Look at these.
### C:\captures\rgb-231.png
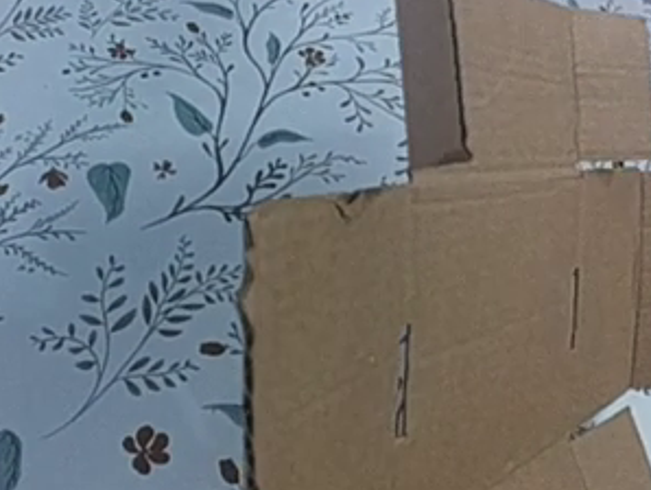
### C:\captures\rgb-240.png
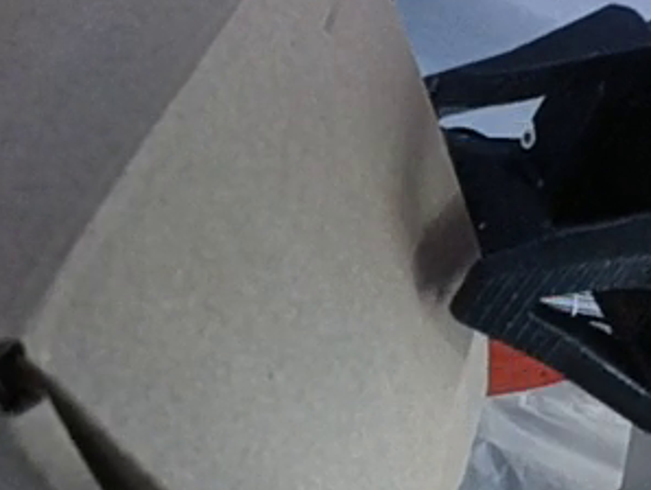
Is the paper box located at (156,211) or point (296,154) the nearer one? The paper box located at (156,211), I think.
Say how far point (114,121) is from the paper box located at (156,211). I get 1.1 cm.
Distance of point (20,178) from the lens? About 7.0 cm from the camera.
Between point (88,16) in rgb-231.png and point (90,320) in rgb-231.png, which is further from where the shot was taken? Looks like point (88,16) in rgb-231.png.
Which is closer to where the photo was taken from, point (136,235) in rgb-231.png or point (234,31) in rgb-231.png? I'd say point (136,235) in rgb-231.png.
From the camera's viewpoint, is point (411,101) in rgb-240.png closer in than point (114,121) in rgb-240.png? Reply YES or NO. NO
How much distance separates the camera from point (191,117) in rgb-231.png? Its depth is about 35.3 cm.
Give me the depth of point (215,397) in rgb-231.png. Estimated at 26.5 cm.
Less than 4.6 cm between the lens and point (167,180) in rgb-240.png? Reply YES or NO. NO
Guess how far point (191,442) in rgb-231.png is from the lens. Its depth is about 25.1 cm.
